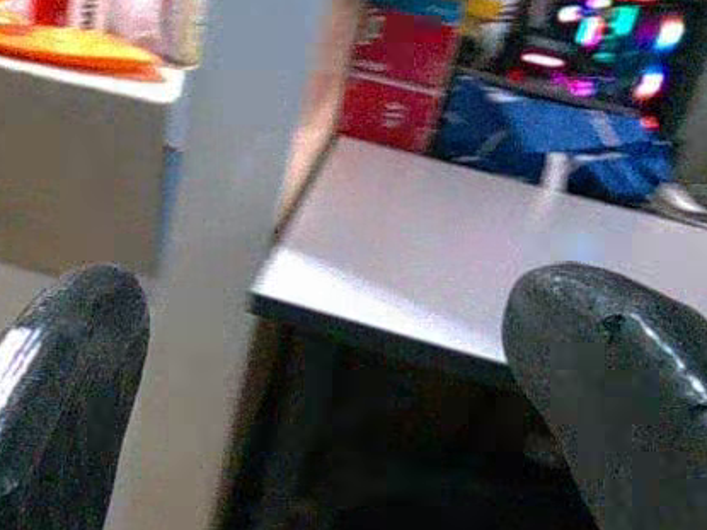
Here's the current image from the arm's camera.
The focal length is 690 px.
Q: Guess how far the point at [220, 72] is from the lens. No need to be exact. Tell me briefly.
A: 55 cm from the camera.
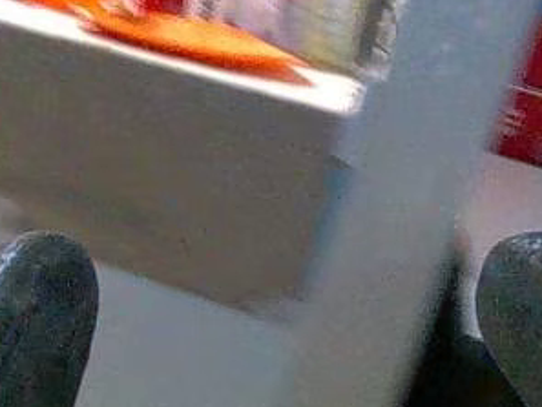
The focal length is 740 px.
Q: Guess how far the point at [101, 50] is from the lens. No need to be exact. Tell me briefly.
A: 60 cm from the camera.
